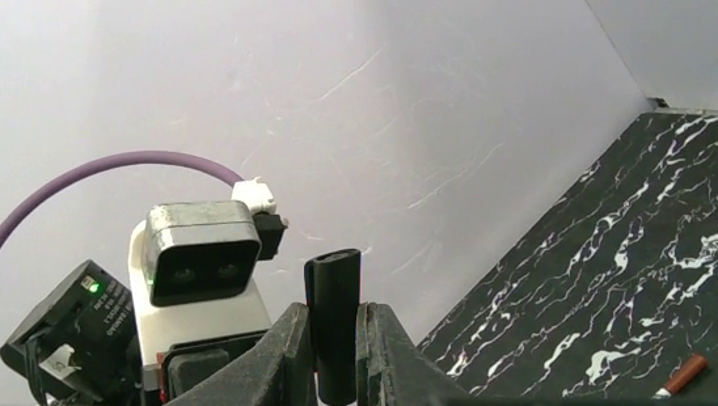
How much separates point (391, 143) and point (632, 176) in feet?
1.034

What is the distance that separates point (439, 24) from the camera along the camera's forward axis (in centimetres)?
74.5

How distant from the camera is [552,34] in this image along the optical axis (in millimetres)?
792

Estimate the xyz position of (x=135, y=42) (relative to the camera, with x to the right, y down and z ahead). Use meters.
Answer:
(-0.250, -0.178, 0.653)

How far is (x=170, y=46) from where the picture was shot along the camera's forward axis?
663 millimetres

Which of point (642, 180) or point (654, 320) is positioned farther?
point (642, 180)

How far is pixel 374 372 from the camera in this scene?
92 mm

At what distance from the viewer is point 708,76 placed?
2.347 ft

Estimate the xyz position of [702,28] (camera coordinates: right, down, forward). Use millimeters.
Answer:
(403, -204, 672)

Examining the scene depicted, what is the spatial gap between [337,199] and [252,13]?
0.246 meters

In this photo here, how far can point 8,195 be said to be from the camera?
64.4 cm

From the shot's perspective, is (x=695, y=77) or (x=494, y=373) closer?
(x=494, y=373)

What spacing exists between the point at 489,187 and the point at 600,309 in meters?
0.259

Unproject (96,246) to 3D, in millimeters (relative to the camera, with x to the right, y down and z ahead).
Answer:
(-314, 53, 679)

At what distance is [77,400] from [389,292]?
53.5 centimetres

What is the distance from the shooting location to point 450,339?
738 mm

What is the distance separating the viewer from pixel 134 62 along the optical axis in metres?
0.656

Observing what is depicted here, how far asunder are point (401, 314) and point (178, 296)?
1.908 ft

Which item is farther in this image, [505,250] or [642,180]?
[505,250]

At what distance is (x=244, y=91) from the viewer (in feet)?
2.276

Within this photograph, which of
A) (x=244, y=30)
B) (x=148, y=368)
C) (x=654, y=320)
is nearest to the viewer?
(x=148, y=368)

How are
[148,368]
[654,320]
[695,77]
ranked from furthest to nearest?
[695,77] → [654,320] → [148,368]

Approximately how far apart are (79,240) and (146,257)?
0.507 meters
